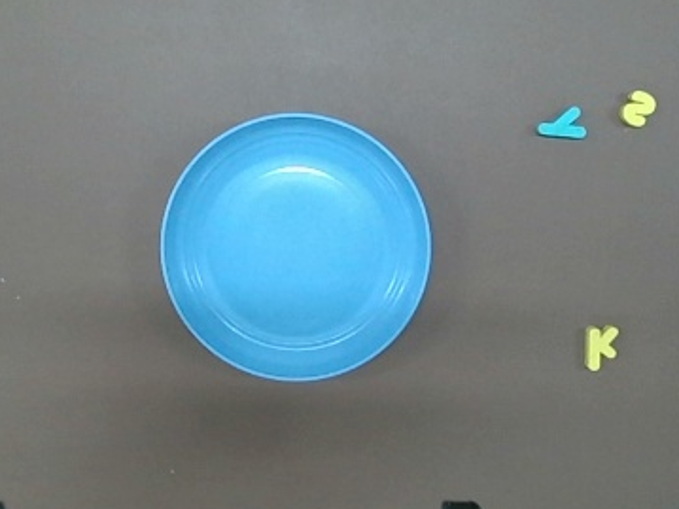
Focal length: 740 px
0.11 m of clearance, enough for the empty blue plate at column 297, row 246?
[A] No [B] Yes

A

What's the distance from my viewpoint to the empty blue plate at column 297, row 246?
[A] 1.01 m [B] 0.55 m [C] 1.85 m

B

